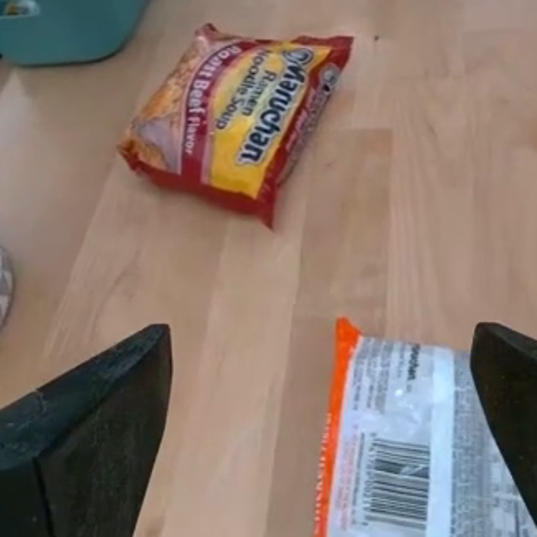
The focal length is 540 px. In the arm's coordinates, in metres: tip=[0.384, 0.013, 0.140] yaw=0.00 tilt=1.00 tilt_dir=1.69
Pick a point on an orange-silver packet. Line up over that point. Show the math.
Orange-silver packet: at (423, 458)
Going straight down, the gripper lands at: (361, 492)
Error right in the picture ≈ 0.024 m
Error up in the picture ≈ 0.010 m
Picture right, in the arm's axes = (cos(yaw), sin(yaw)) = (cos(0.00), sin(0.00)) = (1.000, 0.000)
Picture up, in the arm's axes = (-sin(yaw), cos(yaw)) = (0.000, 1.000)
Move = error right × picture right + error up × picture up = 0.024 × (1.000, 0.000) + 0.010 × (0.000, 1.000) = (0.024, 0.010) m
Goal = tip + move = (0.384, 0.013) + (0.024, 0.010) = (0.408, 0.023) m
Length of the move = √(0.024² + 0.010²) = 0.026 m
Lined up before the move (within 0.02 m)? 0.026 ≥ 0.02, so no
